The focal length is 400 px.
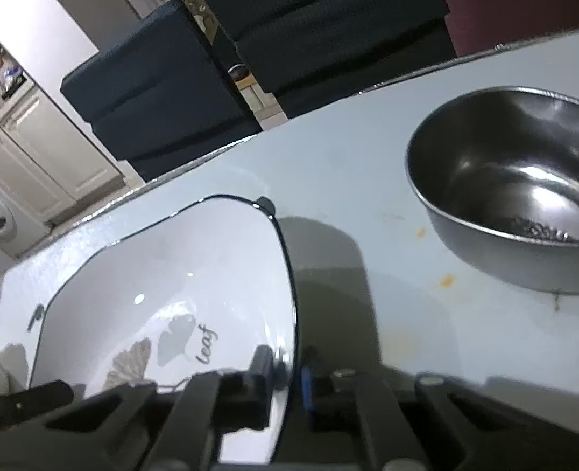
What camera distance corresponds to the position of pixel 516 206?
6.46 inches

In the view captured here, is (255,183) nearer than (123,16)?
Yes

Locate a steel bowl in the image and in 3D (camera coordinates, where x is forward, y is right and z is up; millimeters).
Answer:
[551,199], at (156, 120, 19)

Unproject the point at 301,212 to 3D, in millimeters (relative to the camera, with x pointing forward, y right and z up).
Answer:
(242, 7, 14)

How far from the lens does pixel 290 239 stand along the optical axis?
0.758 feet

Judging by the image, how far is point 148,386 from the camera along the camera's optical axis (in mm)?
85

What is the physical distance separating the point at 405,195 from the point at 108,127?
772 mm

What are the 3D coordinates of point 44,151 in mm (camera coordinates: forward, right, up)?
(2027, -1448, 525)

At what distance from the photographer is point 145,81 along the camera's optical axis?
0.676 meters

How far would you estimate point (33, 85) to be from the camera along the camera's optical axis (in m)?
1.713

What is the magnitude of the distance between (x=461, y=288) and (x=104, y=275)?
0.192 metres

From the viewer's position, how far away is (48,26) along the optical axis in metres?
1.458

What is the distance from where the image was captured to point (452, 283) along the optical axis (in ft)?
0.544

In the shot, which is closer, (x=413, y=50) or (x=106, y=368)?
(x=106, y=368)

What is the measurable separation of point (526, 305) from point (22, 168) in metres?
2.687

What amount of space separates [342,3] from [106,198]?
211.6 centimetres

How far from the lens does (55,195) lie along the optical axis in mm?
2291

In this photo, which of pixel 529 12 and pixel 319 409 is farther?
pixel 529 12
